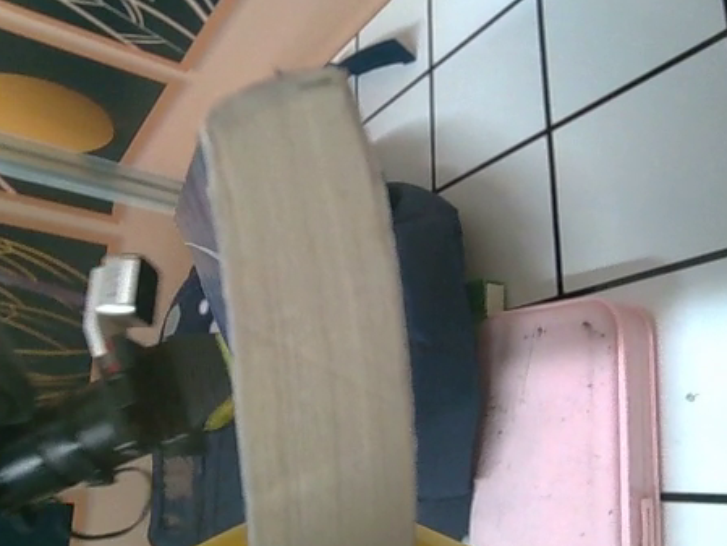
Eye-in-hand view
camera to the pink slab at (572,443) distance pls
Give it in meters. approximately 0.289 m
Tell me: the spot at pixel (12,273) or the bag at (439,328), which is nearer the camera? the bag at (439,328)
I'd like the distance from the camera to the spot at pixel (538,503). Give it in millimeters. approximately 296 mm
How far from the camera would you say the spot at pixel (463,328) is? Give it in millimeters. approximately 324 mm
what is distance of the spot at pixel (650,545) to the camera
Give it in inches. approximately 10.7 in
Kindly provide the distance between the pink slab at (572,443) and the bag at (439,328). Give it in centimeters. approximately 8.0 cm
